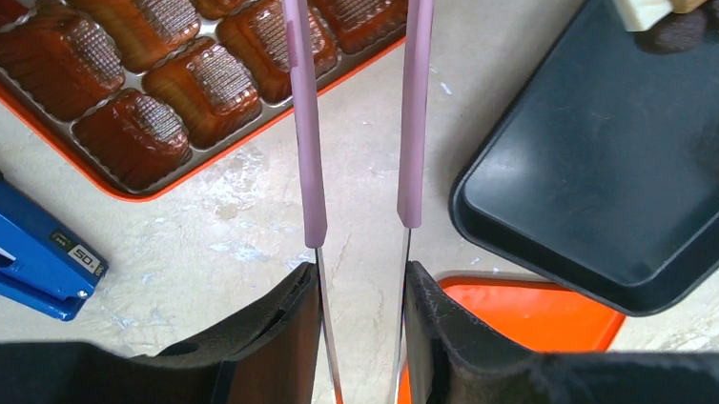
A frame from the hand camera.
1. the chocolate at column 674, row 34, width
[mm] Leave out the unit.
22
2. Estimate how far from the lens the black tray is. [mm] Leave out the unit.
305
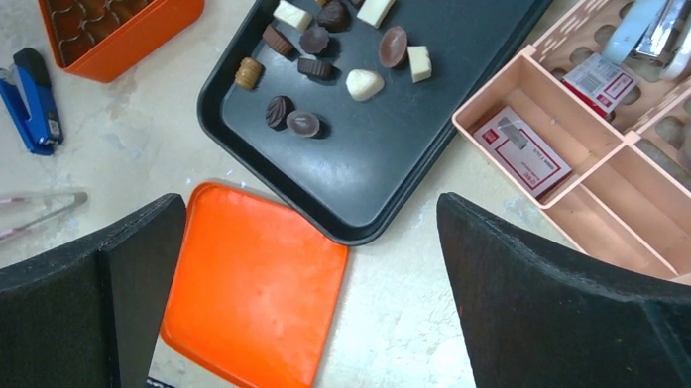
3. the blue stapler, width
[mm] Leave out the unit.
55
4. Estimate how far from the lens the blue stapler is. [mm] Leave out the unit.
567
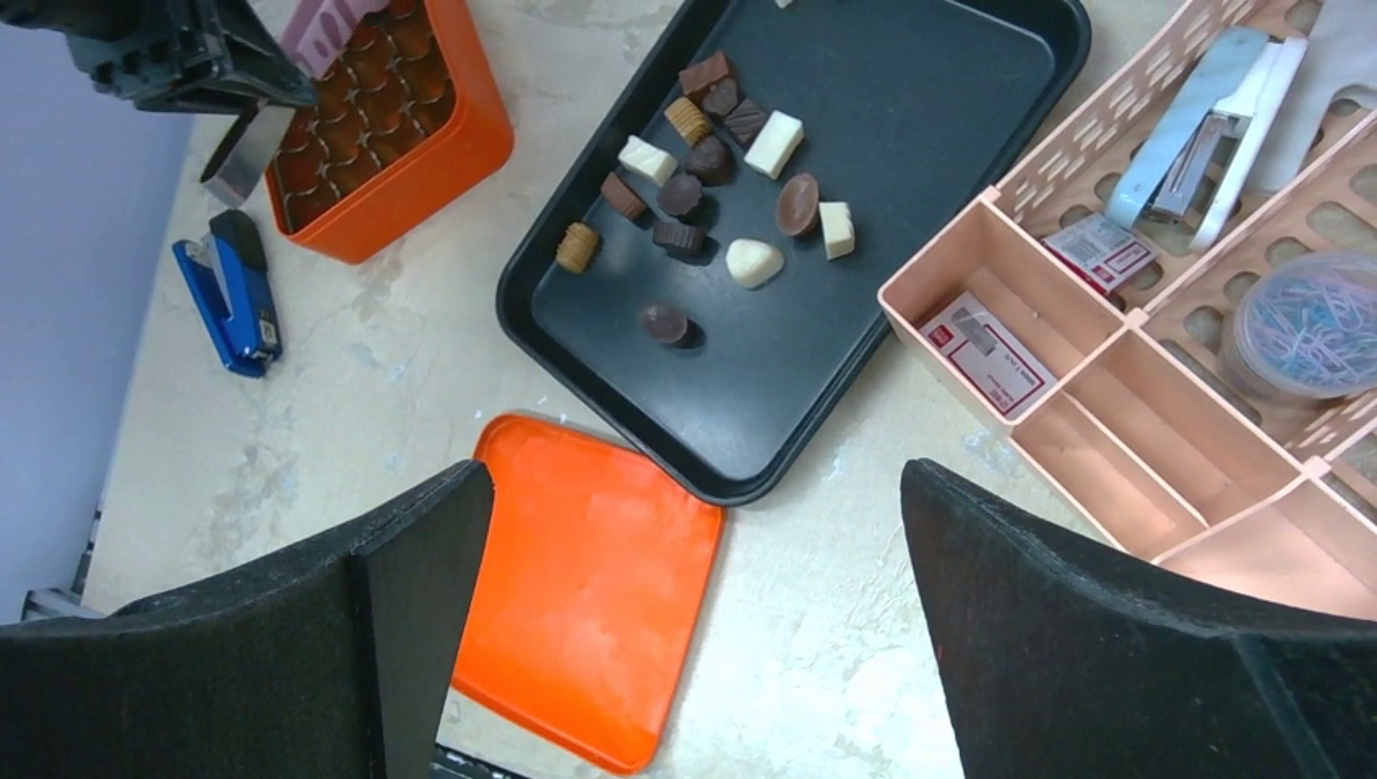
5. Estimate how far from the lens the black tray is. [mm] Leave out the unit.
420
